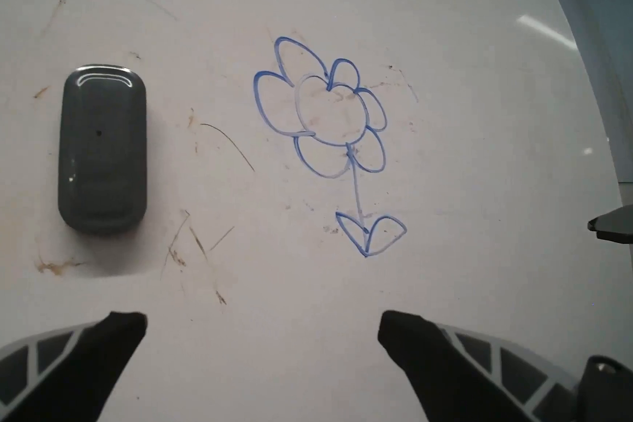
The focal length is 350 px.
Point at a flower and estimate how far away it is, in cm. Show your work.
Position in the image: (314, 103)
Edges: (275, 56), (381, 170)
Span in the image = √((381 - 275)² + (170 - 56)²) = 156 px
True span ≈ 15.6 cm
Depth = focal length · true span / span in the image = 350 · 15.6 / 156 = 35.0 cm
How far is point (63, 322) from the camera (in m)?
0.24
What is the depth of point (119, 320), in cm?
9.8
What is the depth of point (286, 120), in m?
0.33
